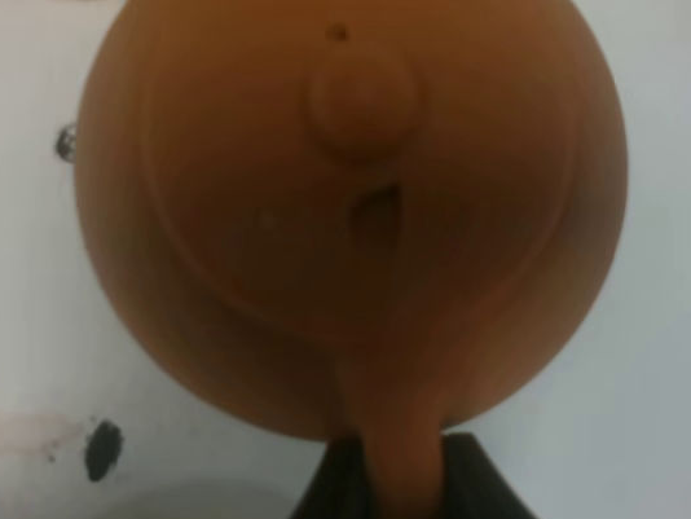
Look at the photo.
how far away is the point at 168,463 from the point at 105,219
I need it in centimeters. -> 6.5 centimeters
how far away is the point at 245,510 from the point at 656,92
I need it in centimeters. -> 23.4 centimeters
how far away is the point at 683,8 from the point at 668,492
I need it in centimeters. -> 21.6 centimeters
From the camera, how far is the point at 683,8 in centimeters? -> 33.2 centimeters
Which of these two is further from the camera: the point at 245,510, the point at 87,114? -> the point at 245,510
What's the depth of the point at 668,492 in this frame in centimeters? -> 36.3 centimeters
